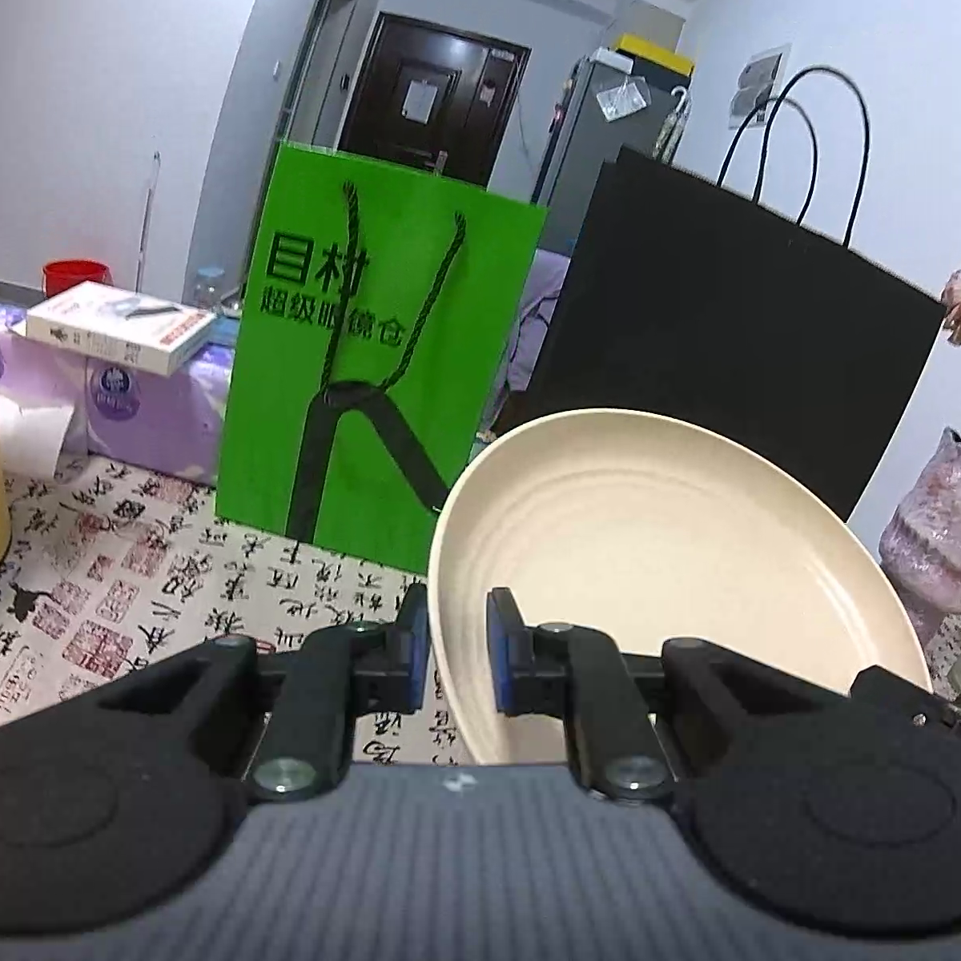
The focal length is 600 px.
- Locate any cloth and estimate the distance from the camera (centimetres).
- (88,625), 30.6 cm
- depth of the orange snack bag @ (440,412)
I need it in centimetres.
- not visible
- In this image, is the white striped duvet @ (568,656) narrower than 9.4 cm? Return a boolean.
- not visible
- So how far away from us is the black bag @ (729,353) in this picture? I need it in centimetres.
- 37.0 cm
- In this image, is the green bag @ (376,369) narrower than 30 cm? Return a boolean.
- true
